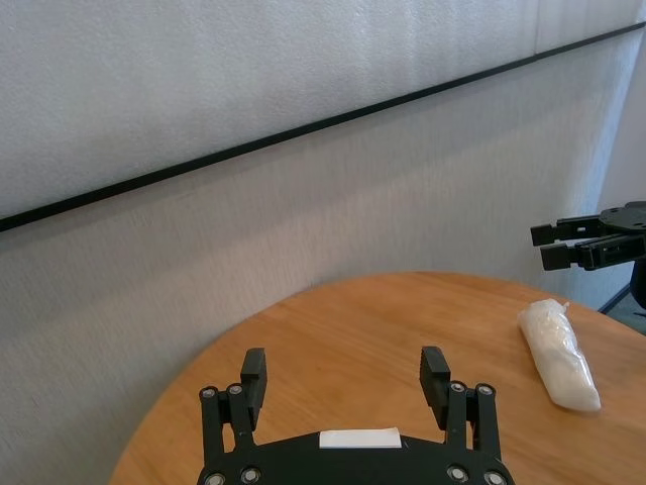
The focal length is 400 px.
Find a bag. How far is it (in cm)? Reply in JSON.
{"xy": [557, 352], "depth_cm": 39.2}
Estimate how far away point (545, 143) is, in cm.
88.8
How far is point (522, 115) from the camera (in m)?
0.80
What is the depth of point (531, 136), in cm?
84.6
